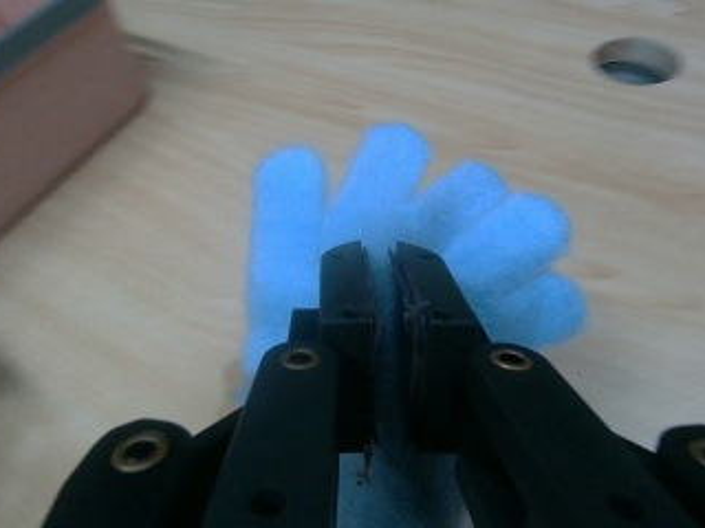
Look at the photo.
<question>From the camera's viewpoint, is point x=208, y=207 closer in than point x=27, y=480? Yes or no?</question>
<answer>no</answer>
<question>From the camera's viewpoint, is point x=320, y=359 closer in than point x=71, y=458? Yes or no?</question>
<answer>yes</answer>
<question>From the camera's viewpoint, is point x=236, y=181 closer in than point x=190, y=403? Yes or no?</question>
<answer>no</answer>
<question>Say the depth of point x=47, y=377. In centimeters, please. Tell me briefly.</question>
<answer>The camera sees point x=47, y=377 at a depth of 22.0 cm.</answer>
<question>Point x=71, y=458 from point x=320, y=359, distance? In centimeters, please. Tell me briefly.</question>
<answer>A straight line from point x=71, y=458 to point x=320, y=359 would be 18.3 cm long.</answer>
